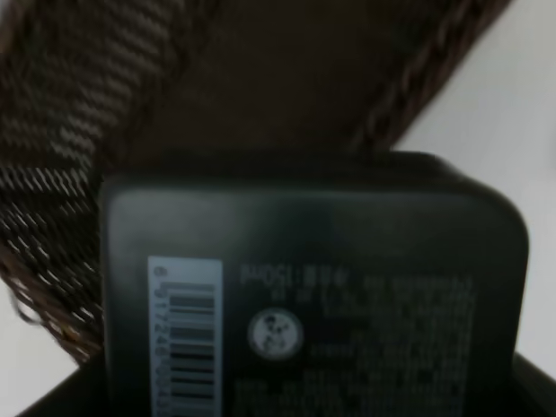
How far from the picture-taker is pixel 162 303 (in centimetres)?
8.3

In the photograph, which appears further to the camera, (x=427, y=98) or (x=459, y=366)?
(x=427, y=98)

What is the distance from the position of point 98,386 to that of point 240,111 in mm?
247

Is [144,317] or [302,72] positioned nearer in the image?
[144,317]

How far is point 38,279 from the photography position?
0.879 feet

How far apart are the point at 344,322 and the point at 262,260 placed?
16mm

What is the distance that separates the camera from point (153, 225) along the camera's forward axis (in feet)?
0.26

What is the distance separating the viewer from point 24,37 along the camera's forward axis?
30.2cm

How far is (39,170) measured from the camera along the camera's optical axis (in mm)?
338

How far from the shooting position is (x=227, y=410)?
3.36 inches

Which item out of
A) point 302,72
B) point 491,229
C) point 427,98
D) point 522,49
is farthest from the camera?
point 302,72

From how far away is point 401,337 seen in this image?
82mm

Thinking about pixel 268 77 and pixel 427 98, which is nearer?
pixel 427 98

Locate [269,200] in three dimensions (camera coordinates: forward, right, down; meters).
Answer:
(0.078, -0.001, -0.001)

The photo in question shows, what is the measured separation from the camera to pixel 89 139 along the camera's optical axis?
349 mm

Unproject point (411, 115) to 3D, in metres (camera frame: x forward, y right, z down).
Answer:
(0.222, 0.054, -0.038)

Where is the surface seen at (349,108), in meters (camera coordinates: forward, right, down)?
(0.306, 0.040, -0.056)

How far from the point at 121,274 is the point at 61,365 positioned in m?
0.32

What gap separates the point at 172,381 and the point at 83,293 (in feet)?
0.69

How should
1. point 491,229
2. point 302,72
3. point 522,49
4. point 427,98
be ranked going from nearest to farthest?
point 491,229 < point 427,98 < point 522,49 < point 302,72

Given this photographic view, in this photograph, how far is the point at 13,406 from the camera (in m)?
0.38

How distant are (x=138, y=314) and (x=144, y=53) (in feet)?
0.93
